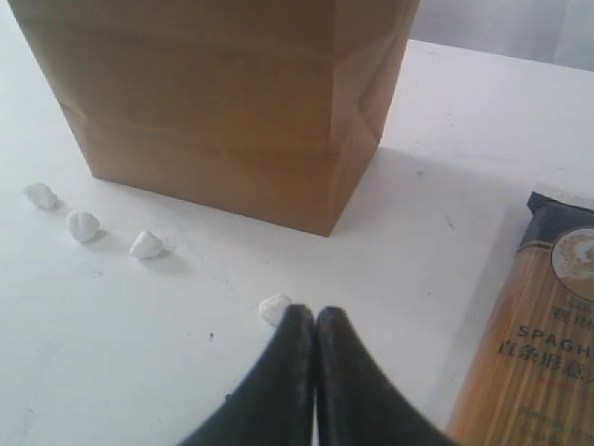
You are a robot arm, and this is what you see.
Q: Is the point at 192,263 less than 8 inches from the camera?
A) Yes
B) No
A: B
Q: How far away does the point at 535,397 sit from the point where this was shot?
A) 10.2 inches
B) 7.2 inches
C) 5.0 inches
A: A
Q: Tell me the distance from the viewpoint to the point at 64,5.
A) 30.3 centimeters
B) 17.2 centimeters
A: A
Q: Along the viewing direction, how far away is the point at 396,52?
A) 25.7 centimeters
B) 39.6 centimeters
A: B
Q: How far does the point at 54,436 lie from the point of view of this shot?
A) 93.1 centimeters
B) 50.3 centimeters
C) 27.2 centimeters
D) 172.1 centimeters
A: C
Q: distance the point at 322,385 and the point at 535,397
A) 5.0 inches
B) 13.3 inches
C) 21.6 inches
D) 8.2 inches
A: D
